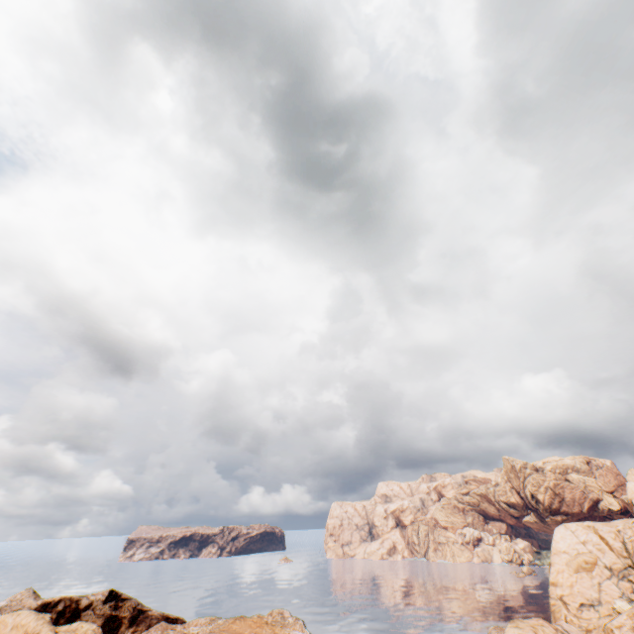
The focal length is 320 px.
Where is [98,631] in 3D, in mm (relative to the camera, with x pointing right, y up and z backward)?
(-35228, -50726, -51125)

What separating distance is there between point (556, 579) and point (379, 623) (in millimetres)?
41677

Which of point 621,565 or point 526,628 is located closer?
point 526,628

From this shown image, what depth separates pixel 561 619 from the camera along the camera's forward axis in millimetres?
64875

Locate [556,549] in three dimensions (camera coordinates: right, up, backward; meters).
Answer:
(57.50, -55.83, -76.19)

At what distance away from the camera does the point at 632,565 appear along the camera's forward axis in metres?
64.7

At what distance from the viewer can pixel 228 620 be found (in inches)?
1542

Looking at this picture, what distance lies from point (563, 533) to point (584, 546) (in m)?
4.80

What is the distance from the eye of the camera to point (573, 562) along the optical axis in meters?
71.9

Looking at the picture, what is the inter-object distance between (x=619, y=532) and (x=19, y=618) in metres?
113

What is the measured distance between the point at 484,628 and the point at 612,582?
28.3m

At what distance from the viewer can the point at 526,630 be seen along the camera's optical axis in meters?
41.5

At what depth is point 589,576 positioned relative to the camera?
6925 centimetres

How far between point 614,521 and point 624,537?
8.56 meters

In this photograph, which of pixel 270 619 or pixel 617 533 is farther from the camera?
pixel 617 533

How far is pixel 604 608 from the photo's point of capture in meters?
64.4

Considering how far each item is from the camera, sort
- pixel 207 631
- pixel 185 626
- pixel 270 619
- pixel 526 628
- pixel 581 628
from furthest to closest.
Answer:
pixel 581 628
pixel 270 619
pixel 185 626
pixel 526 628
pixel 207 631

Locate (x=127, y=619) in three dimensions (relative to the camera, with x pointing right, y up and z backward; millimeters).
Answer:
(-38749, -61816, -64750)

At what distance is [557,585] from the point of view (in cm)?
7138

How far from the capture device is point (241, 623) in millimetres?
37594

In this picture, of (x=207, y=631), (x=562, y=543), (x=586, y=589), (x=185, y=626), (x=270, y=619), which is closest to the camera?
(x=207, y=631)

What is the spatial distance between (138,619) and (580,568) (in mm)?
96481
